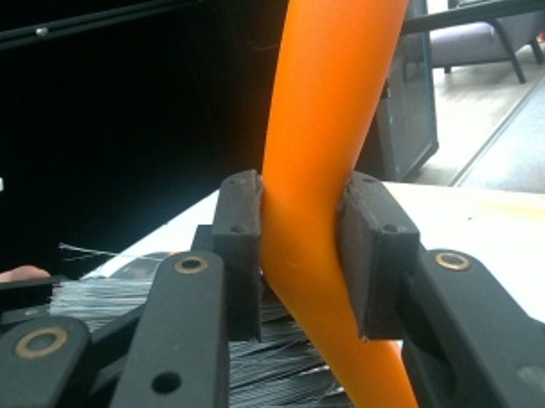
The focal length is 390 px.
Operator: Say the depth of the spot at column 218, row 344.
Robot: Relative to the camera, the spot at column 218, row 344 sits at a depth of 5.4cm.
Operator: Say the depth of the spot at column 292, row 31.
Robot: Relative to the camera, the spot at column 292, row 31 sits at a depth of 8.4cm.
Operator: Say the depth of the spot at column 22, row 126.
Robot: Relative to the camera, the spot at column 22, row 126 sits at a depth of 102.6cm.
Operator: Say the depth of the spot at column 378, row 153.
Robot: Relative to the camera, the spot at column 378, row 153 sits at a depth of 156.1cm.
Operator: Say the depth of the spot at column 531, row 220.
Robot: Relative to the camera, the spot at column 531, row 220 sits at a depth of 41.0cm.
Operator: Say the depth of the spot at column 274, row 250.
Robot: Relative to the camera, the spot at column 274, row 250 sits at a depth of 9.7cm.
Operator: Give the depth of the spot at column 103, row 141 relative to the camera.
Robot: From where the picture was taken, the spot at column 103, row 141 is about 118.5cm away.
